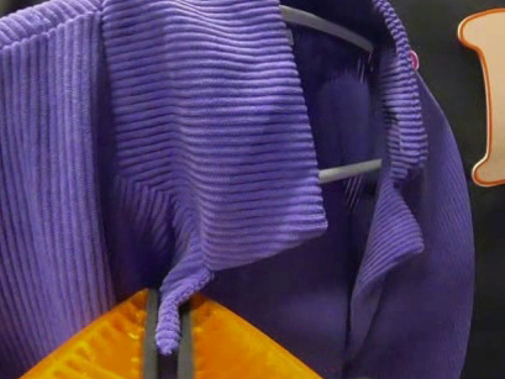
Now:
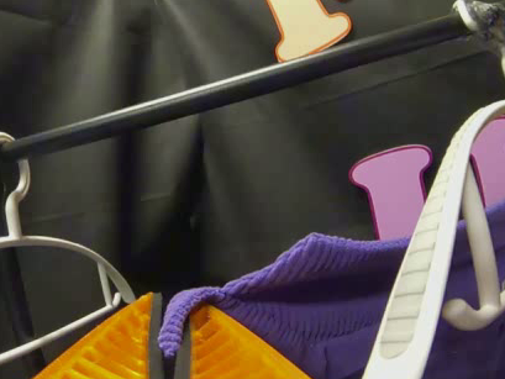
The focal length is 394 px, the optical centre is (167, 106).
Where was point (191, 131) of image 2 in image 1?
hidden
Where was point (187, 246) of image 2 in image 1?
hidden
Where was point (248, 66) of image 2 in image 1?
out of view
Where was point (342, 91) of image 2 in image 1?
hidden
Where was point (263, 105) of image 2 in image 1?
hidden
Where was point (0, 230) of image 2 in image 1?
out of view
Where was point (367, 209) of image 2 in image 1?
hidden
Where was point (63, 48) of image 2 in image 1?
out of view
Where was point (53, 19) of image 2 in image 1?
out of view
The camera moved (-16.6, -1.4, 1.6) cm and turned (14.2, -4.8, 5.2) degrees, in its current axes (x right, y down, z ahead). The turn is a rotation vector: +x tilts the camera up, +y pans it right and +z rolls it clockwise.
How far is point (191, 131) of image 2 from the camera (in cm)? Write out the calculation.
Same point in image 1: hidden, so can't triangulate
Depth ≈ 84.5 cm
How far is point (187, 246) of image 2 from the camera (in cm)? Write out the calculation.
Same point in image 1: hidden, so can't triangulate
Depth ≈ 71.4 cm
